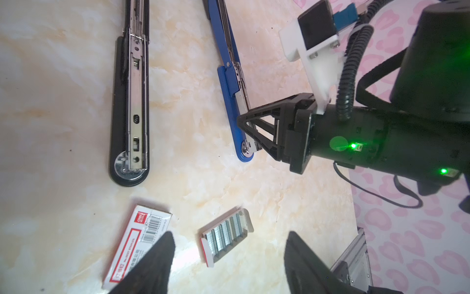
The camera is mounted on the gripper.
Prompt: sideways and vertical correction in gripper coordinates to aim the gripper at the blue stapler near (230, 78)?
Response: right by 0.3 in, up by 2.4 in

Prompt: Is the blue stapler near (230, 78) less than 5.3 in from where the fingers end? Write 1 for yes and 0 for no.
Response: 0

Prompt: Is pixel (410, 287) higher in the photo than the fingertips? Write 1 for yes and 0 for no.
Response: 0

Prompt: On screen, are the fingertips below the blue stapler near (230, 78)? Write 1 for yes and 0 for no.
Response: 1

